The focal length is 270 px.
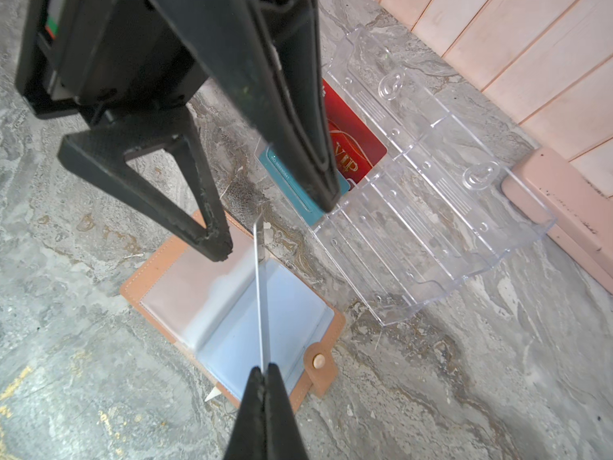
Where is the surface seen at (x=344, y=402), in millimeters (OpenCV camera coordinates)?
(28, 129, 225)

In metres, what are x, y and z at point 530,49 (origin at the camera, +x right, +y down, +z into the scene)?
(0.293, -0.224, 0.409)

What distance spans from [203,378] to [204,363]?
1.3 centimetres

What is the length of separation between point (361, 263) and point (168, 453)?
211 mm

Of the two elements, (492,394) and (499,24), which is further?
(499,24)

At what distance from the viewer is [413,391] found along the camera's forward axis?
246mm

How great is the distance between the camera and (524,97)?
0.442m

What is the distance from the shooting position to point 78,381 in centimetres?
17.2

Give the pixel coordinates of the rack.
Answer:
[439, 223]

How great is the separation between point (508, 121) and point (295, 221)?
34.7 cm

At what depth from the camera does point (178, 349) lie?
0.199m

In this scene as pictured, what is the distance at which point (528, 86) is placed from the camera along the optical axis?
433 mm

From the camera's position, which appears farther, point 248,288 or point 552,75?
point 552,75

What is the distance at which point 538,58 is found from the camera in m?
0.412

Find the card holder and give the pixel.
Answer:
[152,271]

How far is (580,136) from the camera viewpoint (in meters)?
0.430

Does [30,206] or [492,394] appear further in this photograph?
[492,394]

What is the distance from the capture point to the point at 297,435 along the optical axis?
6.6cm

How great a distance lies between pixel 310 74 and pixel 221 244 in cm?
8.4
